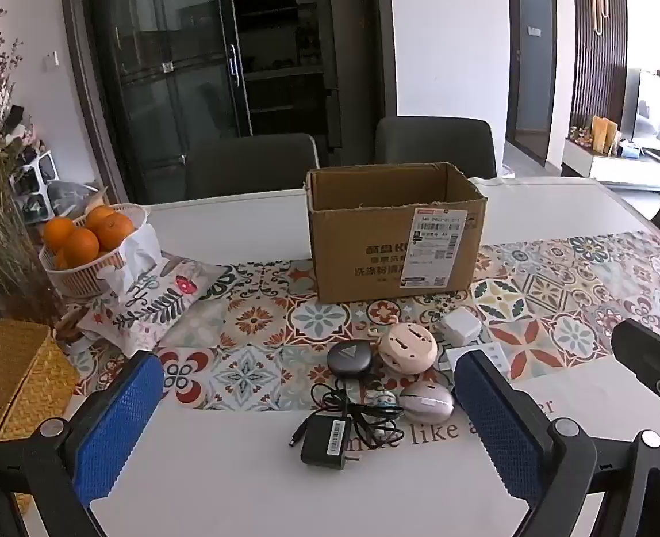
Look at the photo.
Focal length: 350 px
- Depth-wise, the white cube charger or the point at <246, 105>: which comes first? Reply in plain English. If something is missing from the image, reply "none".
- Between the white cube charger and the point at <246, 105>, the one closer to the camera is the white cube charger.
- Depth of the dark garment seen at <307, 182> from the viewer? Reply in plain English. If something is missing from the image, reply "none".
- none
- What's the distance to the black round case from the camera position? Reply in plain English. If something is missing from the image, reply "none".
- The black round case is at a depth of 40.8 centimetres.
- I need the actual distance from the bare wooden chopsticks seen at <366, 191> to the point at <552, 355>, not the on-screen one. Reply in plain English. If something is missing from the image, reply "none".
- none
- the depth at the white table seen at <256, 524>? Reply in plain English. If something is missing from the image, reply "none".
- The range from the camera to the white table seen at <256, 524> is 27.5 centimetres.
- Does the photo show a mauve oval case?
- Yep.
